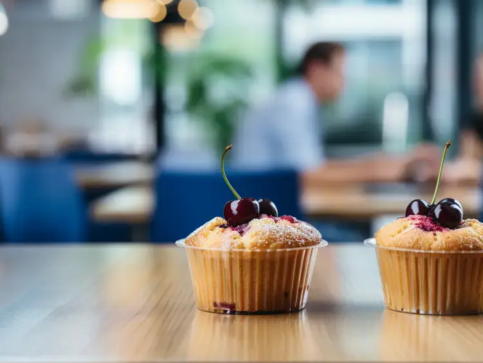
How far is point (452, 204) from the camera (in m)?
0.999
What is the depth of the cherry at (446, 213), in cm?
98.5
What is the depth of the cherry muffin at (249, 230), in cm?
95.8
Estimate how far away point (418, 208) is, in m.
1.024
